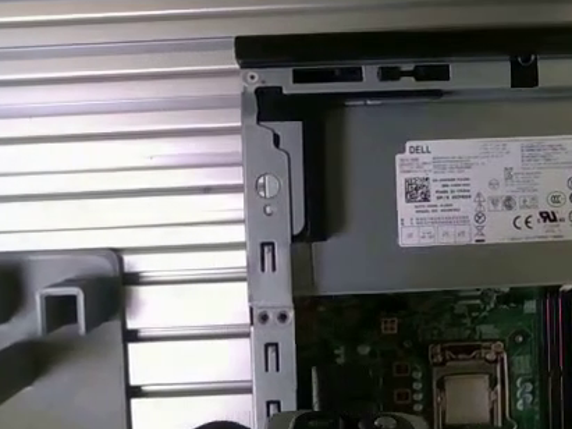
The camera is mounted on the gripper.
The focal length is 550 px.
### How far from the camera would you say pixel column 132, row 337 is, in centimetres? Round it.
38 cm

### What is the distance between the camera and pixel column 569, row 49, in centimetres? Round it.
21 cm

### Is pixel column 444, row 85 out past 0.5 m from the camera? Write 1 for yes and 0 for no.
0

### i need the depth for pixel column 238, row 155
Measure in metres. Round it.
0.38 m

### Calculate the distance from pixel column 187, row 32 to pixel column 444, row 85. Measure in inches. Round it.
9 in

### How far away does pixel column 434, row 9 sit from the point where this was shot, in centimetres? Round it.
37 cm

